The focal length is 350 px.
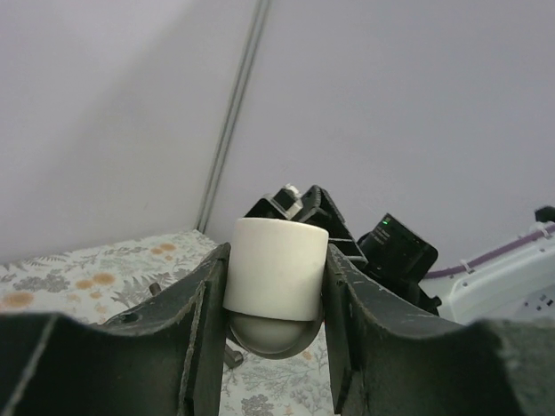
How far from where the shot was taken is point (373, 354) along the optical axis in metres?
0.073

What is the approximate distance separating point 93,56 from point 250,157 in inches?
18.00

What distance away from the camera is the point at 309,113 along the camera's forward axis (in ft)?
2.896

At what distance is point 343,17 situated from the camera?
815mm

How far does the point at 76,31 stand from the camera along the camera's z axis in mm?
602

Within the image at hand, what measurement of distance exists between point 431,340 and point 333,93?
0.860 m

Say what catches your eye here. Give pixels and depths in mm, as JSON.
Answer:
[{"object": "fitting", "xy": [277, 266], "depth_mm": 117}]

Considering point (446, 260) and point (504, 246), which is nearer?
point (504, 246)

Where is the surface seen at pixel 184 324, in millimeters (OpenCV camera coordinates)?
(-21, 26, 78)

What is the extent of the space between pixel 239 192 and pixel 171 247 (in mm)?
249

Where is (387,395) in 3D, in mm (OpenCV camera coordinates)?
(21, 35, 64)

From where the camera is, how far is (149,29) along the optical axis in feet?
2.322

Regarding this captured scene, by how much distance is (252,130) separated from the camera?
0.978 metres

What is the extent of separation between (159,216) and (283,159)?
36.6cm

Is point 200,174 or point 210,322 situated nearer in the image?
point 210,322

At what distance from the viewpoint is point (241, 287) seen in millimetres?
119

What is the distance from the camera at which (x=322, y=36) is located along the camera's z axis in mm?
846

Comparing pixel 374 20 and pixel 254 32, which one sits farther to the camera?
pixel 254 32
